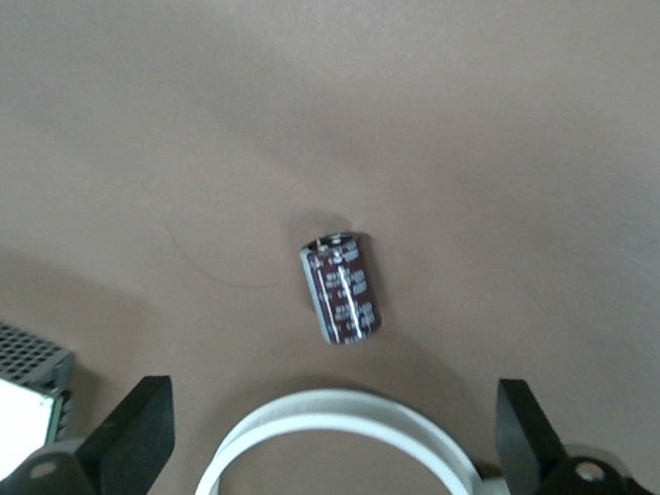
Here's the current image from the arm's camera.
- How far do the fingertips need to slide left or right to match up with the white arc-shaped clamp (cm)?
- Right: 0.4cm.
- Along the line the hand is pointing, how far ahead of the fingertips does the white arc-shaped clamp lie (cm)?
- 11.0cm.
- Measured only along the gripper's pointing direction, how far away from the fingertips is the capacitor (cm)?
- 8.8cm.
